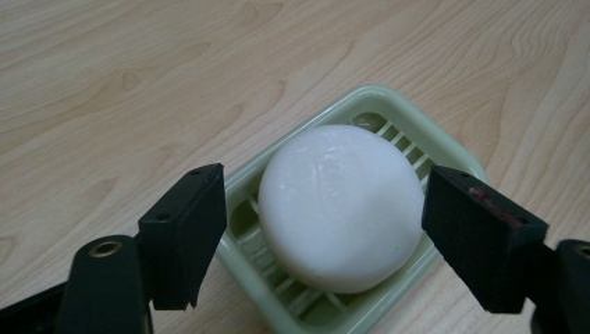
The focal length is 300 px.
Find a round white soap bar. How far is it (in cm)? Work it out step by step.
Pixel: (341, 195)
Edges: (281, 148), (399, 266)
Size in the image = √((399 − 281)² + (266 − 148)²) = 167 px
Real size ≈ 6.3 cm
Depth = focal length × real size / size in the image = 300 × 6.3 / 167 = 11.3 cm
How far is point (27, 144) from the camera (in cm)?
16.8
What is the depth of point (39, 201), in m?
0.155
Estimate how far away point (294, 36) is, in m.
0.218
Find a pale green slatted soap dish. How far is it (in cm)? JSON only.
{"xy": [299, 309], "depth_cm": 12.0}
